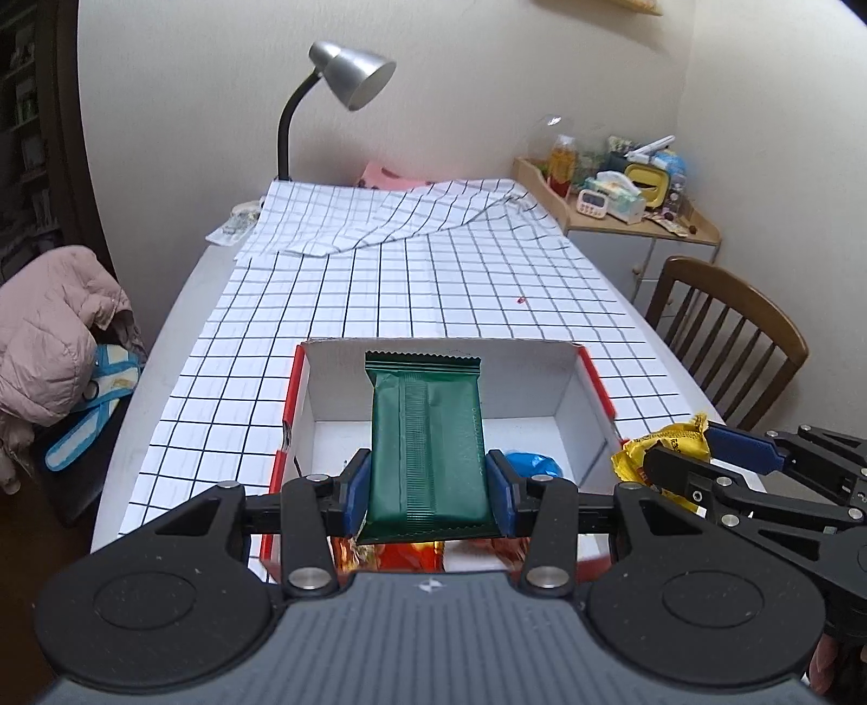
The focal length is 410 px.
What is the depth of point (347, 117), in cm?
90.0
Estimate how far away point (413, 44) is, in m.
0.793
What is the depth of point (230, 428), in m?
0.405
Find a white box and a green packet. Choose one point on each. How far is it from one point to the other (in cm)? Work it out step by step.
White box: at (543, 397), depth: about 43.0 cm
Green packet: at (428, 491), depth: about 13.5 cm
Difference in the image plane: about 12.4 cm
Depth difference = 43.0 - 13.5 = 29.5 cm
Straight-line distance = sqrt(difference in the image plane^2 + depth difference^2) = sqrt(12.4^2 + 29.5^2) = 32.0 cm
